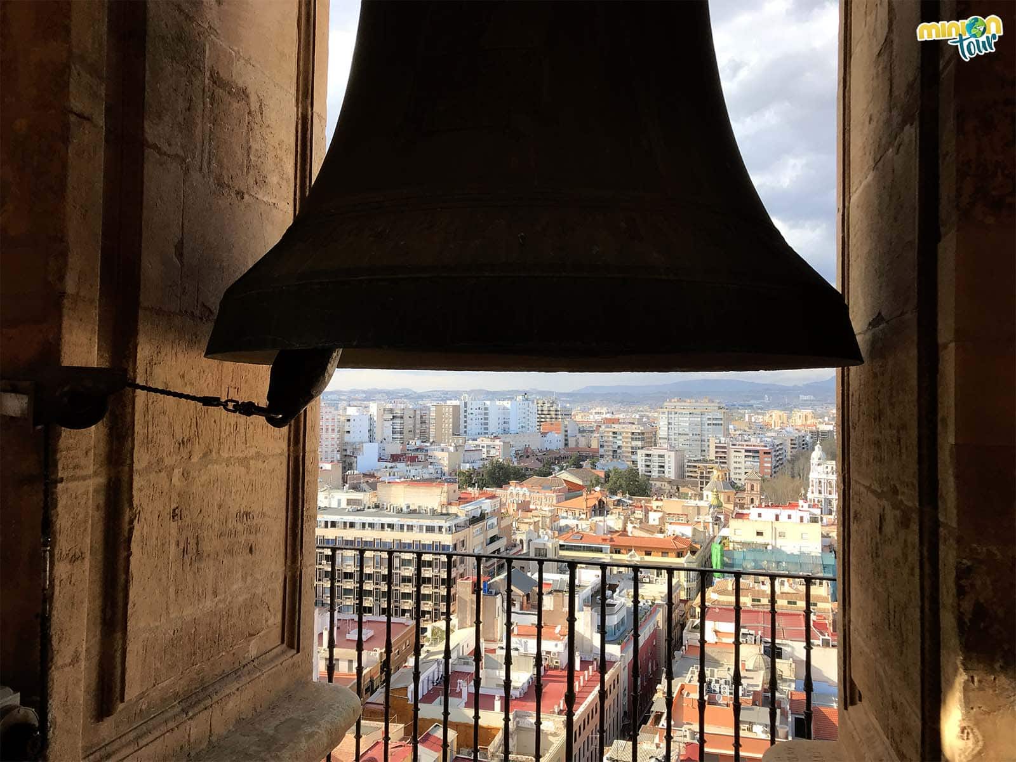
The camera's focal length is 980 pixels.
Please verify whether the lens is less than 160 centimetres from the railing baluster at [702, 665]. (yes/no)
no

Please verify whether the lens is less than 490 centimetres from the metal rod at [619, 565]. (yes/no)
yes

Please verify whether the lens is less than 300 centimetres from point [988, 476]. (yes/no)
yes

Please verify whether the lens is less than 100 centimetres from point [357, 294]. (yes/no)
no

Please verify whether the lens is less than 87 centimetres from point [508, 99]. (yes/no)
no

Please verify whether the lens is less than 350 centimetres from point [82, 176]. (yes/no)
yes

